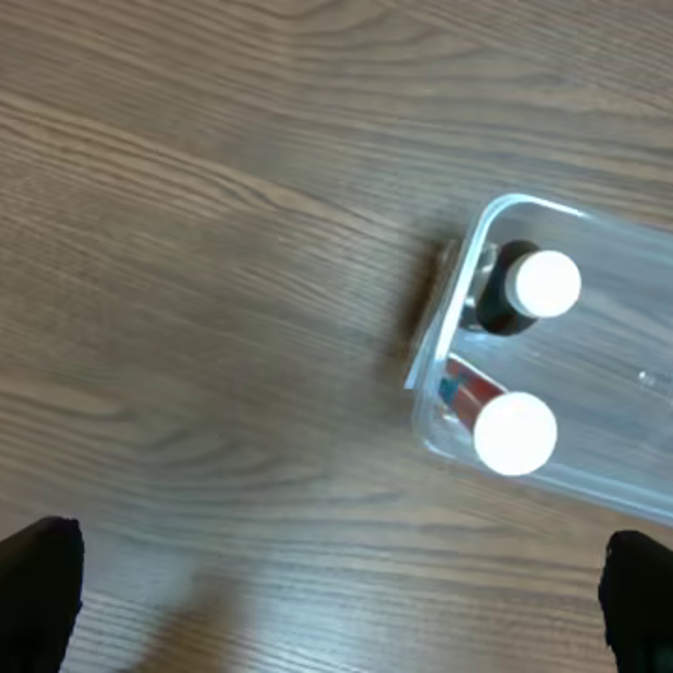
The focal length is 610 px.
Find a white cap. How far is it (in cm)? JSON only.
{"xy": [515, 436], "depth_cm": 24.8}
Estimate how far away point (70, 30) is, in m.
0.361
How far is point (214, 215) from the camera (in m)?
0.373
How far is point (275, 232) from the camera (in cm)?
37.6
